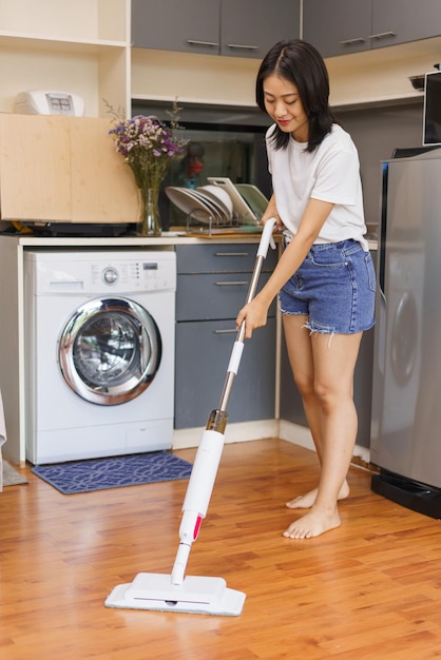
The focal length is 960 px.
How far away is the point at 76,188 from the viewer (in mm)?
3633

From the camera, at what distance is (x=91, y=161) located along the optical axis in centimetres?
365

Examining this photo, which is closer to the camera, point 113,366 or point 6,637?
point 6,637

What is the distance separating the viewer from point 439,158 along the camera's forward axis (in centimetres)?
300

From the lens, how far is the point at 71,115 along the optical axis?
3.70 meters

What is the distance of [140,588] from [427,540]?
3.21 ft

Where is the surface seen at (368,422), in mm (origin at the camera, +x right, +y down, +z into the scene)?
(555, 346, 3592)

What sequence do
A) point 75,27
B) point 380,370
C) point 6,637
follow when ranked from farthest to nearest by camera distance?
point 75,27
point 380,370
point 6,637

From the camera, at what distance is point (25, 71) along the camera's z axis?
3.93 metres

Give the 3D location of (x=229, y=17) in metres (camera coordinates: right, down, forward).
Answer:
(0.04, -1.29, 3.96)

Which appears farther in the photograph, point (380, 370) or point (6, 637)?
point (380, 370)

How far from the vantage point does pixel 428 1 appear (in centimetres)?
344

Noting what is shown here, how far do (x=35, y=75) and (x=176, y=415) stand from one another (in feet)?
4.98

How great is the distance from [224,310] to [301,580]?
153 centimetres

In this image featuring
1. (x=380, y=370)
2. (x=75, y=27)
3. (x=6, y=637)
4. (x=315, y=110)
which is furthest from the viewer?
(x=75, y=27)

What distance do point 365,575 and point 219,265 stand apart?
159 centimetres

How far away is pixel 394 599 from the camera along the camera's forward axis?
242 cm

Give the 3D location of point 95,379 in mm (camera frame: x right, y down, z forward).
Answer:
(-469, 184, 3598)

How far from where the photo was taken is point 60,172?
3.60m

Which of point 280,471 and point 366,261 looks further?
point 280,471

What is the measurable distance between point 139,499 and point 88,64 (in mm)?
1911

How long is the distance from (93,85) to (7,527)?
2.01m

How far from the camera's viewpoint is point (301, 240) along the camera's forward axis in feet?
8.71
